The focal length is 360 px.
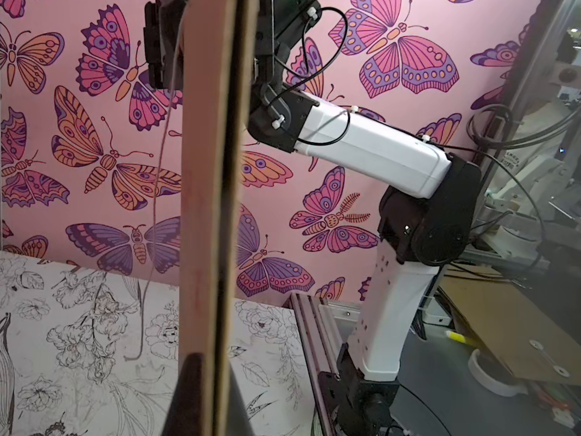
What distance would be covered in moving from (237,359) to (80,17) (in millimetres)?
679

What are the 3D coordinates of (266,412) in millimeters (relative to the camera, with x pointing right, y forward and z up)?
(-50, 666, -303)

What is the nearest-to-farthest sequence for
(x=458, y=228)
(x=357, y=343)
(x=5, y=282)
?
(x=458, y=228) < (x=357, y=343) < (x=5, y=282)

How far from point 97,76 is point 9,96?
0.192 metres

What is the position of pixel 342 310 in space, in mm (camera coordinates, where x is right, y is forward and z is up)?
(111, 956, -200)

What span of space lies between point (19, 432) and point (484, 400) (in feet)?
2.771

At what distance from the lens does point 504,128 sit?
0.802m

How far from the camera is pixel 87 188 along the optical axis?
2.411 feet

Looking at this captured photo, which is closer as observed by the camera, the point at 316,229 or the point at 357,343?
the point at 357,343

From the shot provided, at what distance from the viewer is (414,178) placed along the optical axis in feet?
1.497

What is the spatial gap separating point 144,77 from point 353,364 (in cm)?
59.3

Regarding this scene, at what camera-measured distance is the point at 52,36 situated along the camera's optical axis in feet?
1.929

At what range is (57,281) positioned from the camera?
0.715 m

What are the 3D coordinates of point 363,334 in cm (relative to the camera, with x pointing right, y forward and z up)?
(9.7, 59.6, -15.4)

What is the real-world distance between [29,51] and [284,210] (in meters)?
0.610

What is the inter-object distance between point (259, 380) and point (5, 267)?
0.569 m

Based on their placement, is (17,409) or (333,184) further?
(333,184)

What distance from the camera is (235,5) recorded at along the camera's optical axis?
2.29 inches

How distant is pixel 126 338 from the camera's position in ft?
2.210

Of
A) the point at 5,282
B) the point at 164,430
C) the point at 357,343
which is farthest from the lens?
the point at 5,282

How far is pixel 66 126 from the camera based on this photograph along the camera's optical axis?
667 mm

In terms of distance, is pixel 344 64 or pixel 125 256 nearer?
pixel 344 64

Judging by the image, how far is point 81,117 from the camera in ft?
2.182
